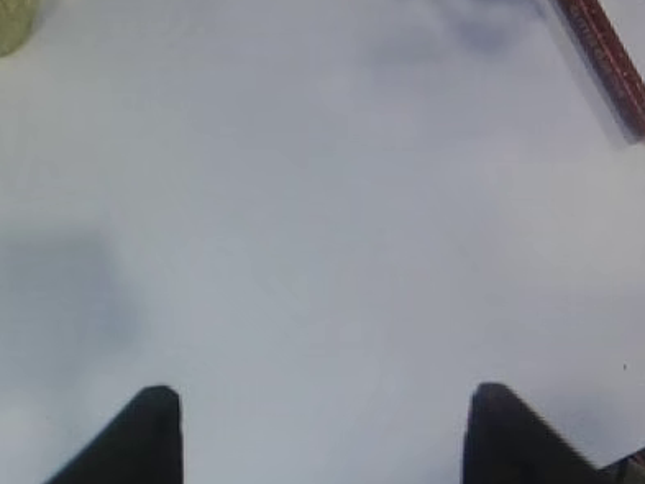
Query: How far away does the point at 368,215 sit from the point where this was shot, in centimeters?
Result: 34.2 centimeters
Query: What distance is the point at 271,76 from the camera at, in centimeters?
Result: 34.2 centimeters
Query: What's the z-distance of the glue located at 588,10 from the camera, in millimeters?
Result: 361 millimeters
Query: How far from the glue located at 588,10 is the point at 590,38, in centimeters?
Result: 1.2 centimeters
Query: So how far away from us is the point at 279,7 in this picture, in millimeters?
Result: 346 millimeters
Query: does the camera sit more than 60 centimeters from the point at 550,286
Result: No
